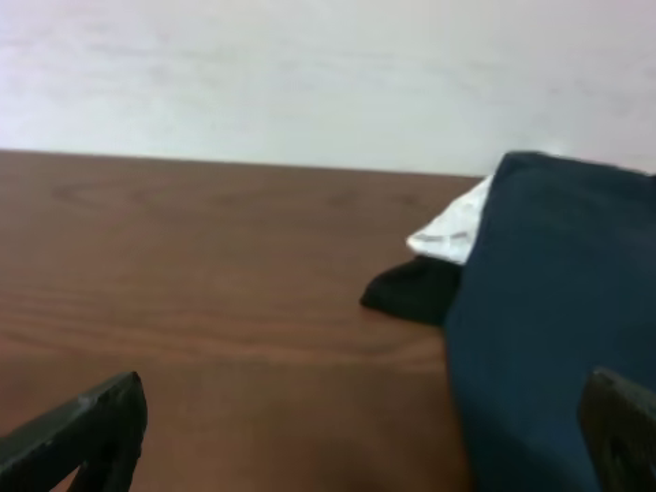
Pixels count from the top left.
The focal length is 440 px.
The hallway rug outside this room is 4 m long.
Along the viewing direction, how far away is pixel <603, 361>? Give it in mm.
Roughly 311 millimetres.

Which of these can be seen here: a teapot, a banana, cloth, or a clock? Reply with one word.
Cloth

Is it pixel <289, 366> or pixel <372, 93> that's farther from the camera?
That's pixel <372, 93>.

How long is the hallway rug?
4 m long

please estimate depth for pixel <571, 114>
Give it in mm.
558 millimetres from the camera.

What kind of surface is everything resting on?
It is a brown surface with a wood grain.

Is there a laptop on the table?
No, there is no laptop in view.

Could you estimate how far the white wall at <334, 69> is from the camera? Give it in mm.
Close to 537 millimetres.

